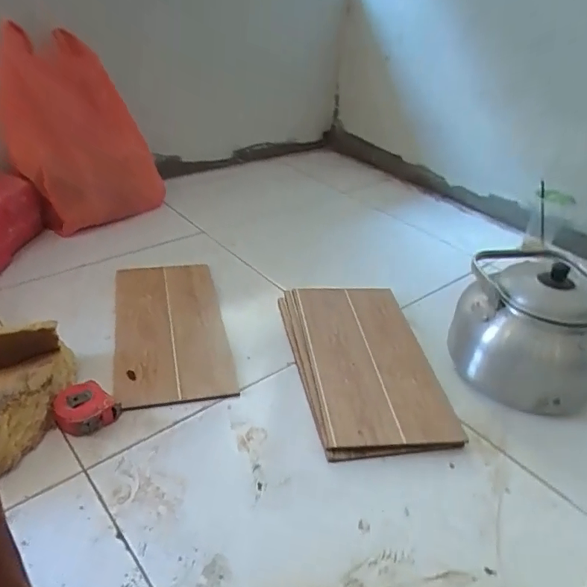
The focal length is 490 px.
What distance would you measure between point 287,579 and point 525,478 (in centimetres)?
37.4

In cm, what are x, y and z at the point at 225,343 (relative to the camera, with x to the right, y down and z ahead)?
(-12.7, 9.4, 92.5)

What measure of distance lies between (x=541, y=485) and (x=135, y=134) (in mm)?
1170

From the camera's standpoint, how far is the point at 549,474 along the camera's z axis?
2.405 ft

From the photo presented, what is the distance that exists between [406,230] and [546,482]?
91.8cm

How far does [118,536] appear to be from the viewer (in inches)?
22.76

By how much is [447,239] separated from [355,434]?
2.964ft

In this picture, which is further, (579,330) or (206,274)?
(206,274)

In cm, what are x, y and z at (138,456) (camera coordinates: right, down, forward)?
(-21.2, 22.3, 66.8)

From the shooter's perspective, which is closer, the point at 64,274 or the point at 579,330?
the point at 579,330

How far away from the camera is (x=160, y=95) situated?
113.1cm

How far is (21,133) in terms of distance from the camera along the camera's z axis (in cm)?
113.9

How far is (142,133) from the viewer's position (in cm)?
131.6

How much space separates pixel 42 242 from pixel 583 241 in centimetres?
134.7

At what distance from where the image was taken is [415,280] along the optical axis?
156.8cm

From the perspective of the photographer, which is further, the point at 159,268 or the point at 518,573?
the point at 159,268

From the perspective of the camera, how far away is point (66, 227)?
3.778 feet

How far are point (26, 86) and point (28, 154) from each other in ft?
0.49

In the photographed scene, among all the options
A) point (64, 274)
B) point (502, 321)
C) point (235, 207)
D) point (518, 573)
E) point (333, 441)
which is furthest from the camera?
point (235, 207)

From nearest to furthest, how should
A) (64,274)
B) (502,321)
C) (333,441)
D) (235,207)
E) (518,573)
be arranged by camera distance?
1. (518,573)
2. (333,441)
3. (502,321)
4. (64,274)
5. (235,207)

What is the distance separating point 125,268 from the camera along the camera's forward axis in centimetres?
107.1

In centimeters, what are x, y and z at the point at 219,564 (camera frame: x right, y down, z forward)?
(-8.5, 31.0, 55.9)

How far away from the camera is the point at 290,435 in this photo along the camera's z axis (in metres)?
0.72
